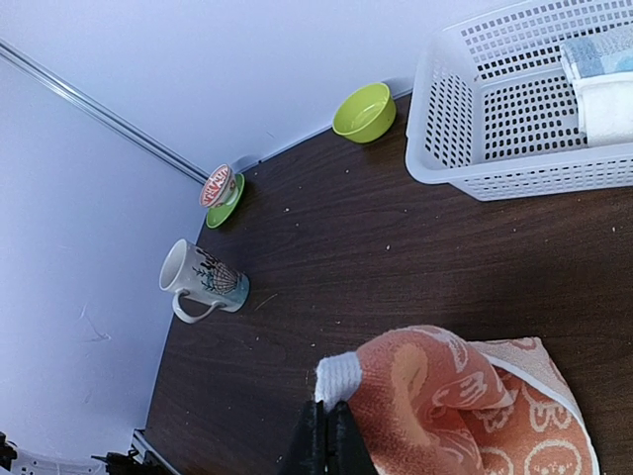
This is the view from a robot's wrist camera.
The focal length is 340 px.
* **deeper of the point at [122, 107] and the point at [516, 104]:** the point at [122, 107]
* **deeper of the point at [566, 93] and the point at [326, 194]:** the point at [326, 194]
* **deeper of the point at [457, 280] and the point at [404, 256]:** the point at [404, 256]
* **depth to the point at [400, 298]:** 37.0 cm
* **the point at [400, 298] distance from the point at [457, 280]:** 7.1 cm
